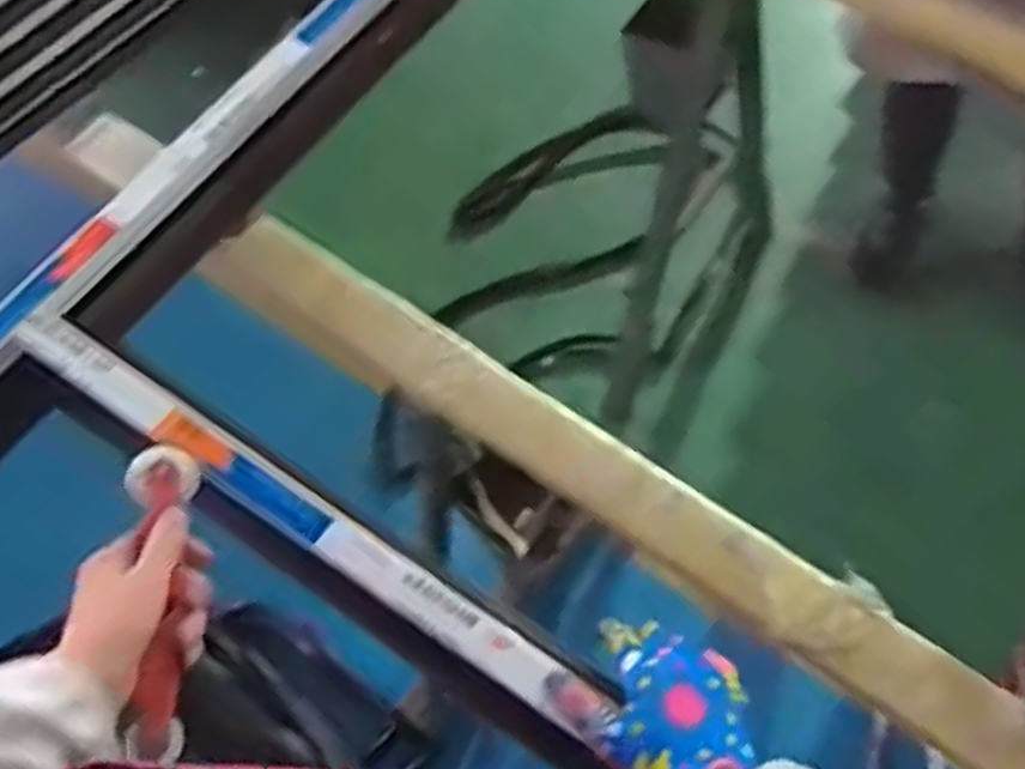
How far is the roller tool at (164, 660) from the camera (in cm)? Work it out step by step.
Opposite edges: (160, 443), (160, 756)
True span parallel to the image plane ≈ 19.8 cm
Apparent span = 756 - 443 = 313 px
Focal length ≈ 960 px
Distance from the camera = focal length · true span / apparent span = 960 · 19.8 / 313 = 60.7 cm
